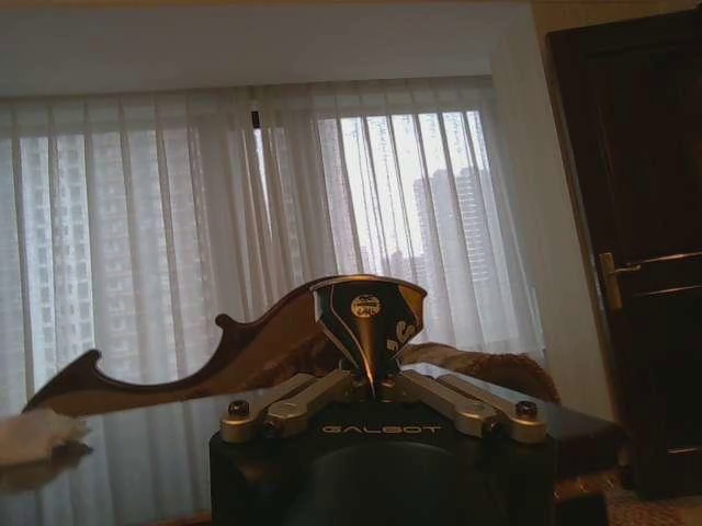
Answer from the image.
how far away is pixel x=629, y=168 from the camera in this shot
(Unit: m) 1.817m.
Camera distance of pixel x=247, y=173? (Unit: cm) 261.7cm.
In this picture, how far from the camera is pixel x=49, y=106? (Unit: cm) 246.6cm.
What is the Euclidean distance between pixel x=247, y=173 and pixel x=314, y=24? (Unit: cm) 96.3cm.
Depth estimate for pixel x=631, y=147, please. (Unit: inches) 71.9in.
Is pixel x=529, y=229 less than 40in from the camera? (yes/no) No.
